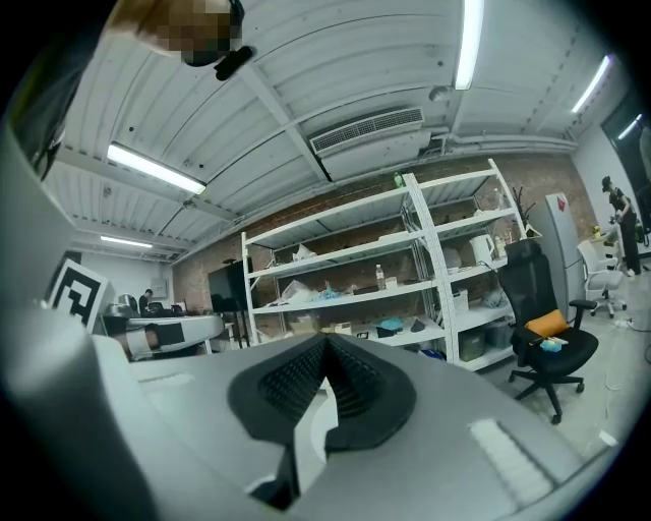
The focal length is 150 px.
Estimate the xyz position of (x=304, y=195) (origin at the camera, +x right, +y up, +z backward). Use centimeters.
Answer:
(-30.5, 89.9, -212.6)

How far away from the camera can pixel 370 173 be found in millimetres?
1760

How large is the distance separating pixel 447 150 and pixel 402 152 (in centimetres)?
61.3

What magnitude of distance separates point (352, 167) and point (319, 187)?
0.53m

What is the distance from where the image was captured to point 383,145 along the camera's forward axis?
1.38m

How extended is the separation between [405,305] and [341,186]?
1.75 meters

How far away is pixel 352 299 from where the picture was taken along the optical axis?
122.8 centimetres

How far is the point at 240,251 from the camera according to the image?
2.60 m

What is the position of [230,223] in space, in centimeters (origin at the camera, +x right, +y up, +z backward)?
(-186.6, 67.5, -268.9)

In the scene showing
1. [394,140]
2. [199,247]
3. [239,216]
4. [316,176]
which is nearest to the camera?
[394,140]

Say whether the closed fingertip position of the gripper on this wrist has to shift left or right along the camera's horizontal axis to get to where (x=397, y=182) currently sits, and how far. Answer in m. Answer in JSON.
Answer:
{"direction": "right", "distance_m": 0.656}

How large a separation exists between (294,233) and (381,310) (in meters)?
1.38

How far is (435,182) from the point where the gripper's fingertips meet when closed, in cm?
152.2

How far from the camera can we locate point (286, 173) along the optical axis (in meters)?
2.04

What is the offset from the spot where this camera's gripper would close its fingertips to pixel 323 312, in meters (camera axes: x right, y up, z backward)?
(-0.015, -0.670, -1.834)

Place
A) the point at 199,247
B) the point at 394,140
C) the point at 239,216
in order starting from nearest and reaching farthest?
1. the point at 394,140
2. the point at 239,216
3. the point at 199,247

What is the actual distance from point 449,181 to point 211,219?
12.828 ft

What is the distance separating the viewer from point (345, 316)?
72.20 inches

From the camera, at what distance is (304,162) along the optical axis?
1.89m

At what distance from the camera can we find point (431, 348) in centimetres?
133.6

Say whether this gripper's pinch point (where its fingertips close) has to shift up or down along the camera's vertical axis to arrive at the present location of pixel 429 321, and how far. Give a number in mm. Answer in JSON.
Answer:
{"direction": "down", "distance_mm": 538}

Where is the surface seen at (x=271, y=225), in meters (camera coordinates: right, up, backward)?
(-0.901, 0.535, -2.426)

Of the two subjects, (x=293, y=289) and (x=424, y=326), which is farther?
(x=293, y=289)

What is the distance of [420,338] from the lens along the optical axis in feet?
3.27

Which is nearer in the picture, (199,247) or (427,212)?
(427,212)

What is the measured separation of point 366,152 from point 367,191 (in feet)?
1.75

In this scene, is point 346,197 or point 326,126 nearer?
point 326,126
